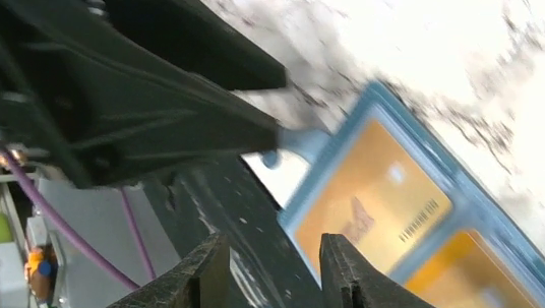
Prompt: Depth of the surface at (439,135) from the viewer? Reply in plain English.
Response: Judging by eye, the surface at (439,135) is 0.181 m from the camera.

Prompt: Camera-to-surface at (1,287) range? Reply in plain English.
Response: Along the camera's viewing axis, the surface at (1,287) is 1.911 m out.

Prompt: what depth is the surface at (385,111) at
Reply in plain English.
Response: Judging by eye, the surface at (385,111) is 0.193 m from the camera.

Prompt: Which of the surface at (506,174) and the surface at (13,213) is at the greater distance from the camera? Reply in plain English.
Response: Of the surface at (506,174) and the surface at (13,213), the more distant from the viewpoint is the surface at (13,213).

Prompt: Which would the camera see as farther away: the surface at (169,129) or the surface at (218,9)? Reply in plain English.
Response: From the camera's viewpoint, the farther of the surface at (169,129) and the surface at (218,9) is the surface at (218,9).

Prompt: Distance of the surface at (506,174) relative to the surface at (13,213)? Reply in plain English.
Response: The estimated distance from the surface at (506,174) to the surface at (13,213) is 2.501 m.

